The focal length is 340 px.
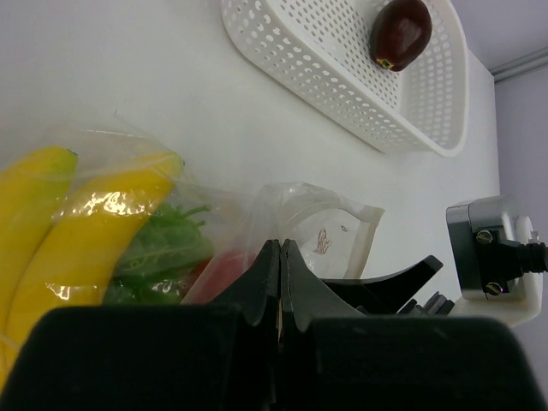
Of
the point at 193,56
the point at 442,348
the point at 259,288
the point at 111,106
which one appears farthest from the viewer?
the point at 193,56

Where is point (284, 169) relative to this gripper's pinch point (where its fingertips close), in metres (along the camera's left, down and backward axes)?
(-0.005, -0.056, -0.193)

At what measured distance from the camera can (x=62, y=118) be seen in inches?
8.90

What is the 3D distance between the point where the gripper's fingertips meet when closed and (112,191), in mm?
103

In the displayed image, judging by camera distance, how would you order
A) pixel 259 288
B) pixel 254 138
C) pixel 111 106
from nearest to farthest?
1. pixel 259 288
2. pixel 111 106
3. pixel 254 138

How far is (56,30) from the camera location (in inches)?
9.05

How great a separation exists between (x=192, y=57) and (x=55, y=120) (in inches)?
4.93

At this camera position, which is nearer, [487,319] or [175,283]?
[487,319]

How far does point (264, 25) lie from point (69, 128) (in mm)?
166

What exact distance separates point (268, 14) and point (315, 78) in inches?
3.02

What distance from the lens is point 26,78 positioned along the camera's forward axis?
0.22m

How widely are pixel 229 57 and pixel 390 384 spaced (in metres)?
0.33

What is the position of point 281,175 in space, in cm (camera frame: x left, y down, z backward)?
(-0.3, -3.1, -33.8)

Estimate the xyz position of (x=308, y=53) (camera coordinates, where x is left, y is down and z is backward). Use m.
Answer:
(-0.025, -0.125, -0.272)

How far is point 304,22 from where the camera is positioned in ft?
1.26

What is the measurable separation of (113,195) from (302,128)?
0.23 m

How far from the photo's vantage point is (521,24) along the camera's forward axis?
2.140ft

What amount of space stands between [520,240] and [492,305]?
0.086 ft

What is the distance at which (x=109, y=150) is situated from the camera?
0.780ft

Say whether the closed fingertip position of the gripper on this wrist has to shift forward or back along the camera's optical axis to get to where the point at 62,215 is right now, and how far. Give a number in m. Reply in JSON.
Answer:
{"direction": "forward", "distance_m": 0.020}

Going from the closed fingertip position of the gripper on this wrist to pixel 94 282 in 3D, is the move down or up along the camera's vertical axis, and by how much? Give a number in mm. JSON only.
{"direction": "down", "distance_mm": 21}

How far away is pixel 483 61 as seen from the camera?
75.1 cm

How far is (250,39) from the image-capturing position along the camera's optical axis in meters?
0.29

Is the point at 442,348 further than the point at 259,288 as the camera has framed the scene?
No

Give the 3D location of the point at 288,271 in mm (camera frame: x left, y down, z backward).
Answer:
(-3, 20, -104)

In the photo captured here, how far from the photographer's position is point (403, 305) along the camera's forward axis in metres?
0.23
